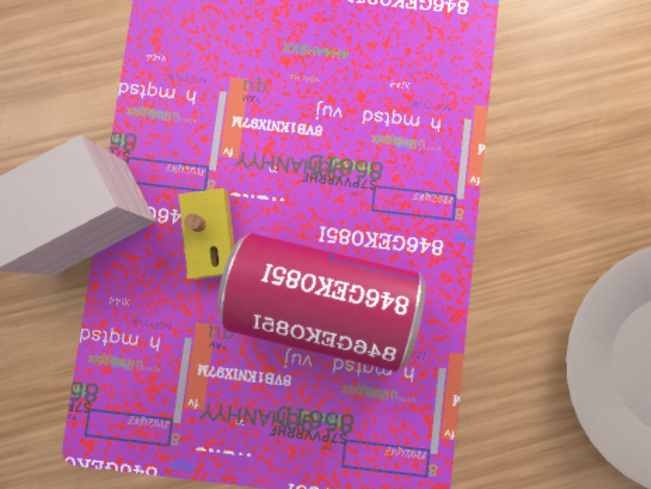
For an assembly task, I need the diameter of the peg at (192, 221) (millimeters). 11 mm
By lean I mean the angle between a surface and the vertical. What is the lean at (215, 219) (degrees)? 90°
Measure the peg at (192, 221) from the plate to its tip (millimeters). 12 mm
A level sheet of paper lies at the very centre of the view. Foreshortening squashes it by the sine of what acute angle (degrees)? 82°
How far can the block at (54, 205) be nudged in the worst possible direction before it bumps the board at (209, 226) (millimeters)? 23 mm
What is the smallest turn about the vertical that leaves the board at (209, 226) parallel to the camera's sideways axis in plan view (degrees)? 83°
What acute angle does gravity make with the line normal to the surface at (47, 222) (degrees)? 0°
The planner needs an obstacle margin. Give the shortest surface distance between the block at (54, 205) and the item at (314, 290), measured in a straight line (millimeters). 77 mm
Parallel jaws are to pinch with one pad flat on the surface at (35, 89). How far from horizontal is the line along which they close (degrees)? 90°
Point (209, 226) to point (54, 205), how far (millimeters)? 94 mm
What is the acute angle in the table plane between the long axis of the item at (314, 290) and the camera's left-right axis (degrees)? 14°
